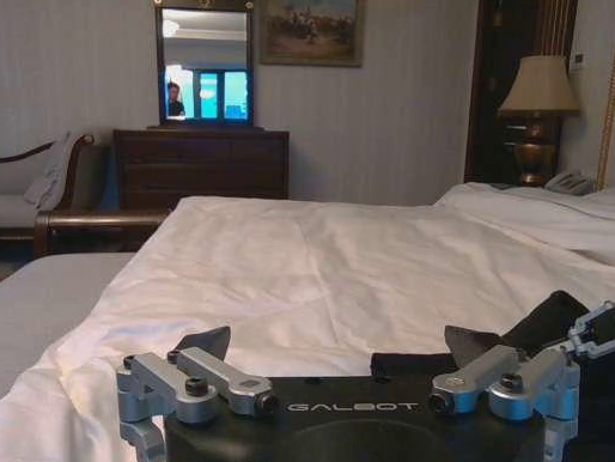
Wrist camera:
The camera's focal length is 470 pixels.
farther from viewpoint the spot at (437, 19) vs the shirt seen at (606, 407) - the spot at (437, 19)
the spot at (432, 90) depth - 3.84 m
viewer distance to the spot at (329, 314) - 0.73 m
front-most of the spot at (316, 86), the spot at (531, 174) - the spot at (531, 174)
the spot at (50, 232) observed depth - 1.73 m
